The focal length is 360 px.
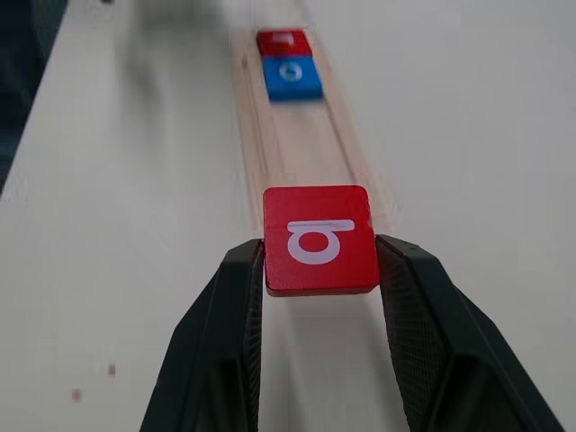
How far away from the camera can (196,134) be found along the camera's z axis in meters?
0.190

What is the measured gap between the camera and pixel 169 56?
0.222m

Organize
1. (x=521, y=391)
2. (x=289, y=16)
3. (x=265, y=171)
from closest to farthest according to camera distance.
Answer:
(x=521, y=391)
(x=265, y=171)
(x=289, y=16)

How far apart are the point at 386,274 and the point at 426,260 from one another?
17 millimetres

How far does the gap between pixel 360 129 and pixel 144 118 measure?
0.121 metres

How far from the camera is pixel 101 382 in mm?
125

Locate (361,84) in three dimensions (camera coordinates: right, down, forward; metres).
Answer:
(0.050, -0.085, 0.225)

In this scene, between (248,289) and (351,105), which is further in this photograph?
(351,105)

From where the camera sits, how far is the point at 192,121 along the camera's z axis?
0.194 m

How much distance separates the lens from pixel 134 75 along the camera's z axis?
21.1 cm

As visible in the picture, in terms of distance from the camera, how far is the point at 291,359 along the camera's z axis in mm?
133

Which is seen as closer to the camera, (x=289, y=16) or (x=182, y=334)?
(x=182, y=334)

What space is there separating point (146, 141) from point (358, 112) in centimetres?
12.2

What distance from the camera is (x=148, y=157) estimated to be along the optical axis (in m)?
0.179

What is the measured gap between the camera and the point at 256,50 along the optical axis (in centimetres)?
23.0

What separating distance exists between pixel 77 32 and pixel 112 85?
60mm

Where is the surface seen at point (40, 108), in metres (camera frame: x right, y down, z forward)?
(-0.133, -0.060, 0.191)

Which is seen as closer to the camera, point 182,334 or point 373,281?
point 182,334

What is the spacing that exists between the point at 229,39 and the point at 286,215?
0.598 feet

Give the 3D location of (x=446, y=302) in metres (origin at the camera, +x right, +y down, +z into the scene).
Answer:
(0.031, 0.016, 0.066)

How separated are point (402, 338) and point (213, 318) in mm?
43

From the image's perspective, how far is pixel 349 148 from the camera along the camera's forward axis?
19.5 centimetres

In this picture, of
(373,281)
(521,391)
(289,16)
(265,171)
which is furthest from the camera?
(289,16)
